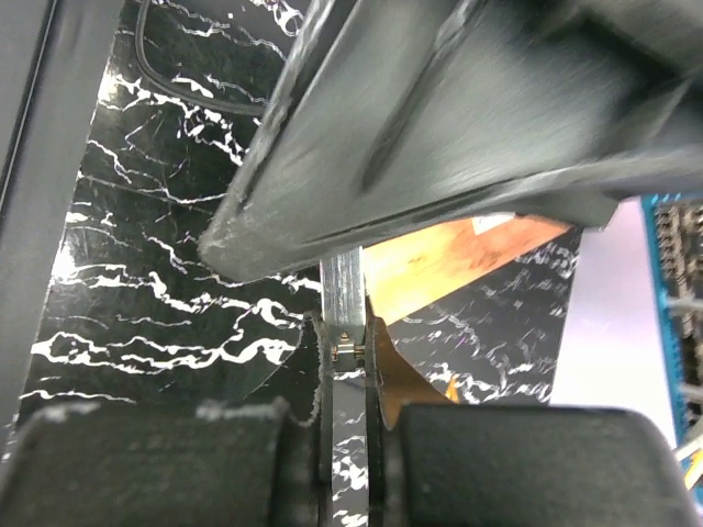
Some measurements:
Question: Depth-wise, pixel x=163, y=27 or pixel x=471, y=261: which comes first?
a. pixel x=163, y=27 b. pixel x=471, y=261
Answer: a

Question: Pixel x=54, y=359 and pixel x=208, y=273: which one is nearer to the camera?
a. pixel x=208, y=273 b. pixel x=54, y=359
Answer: b

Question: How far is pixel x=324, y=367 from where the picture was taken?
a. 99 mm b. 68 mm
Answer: a

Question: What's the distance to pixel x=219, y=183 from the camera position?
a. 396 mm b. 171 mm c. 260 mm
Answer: a

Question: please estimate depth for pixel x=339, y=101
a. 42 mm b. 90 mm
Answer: b

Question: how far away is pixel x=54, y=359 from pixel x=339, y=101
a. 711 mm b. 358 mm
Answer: b

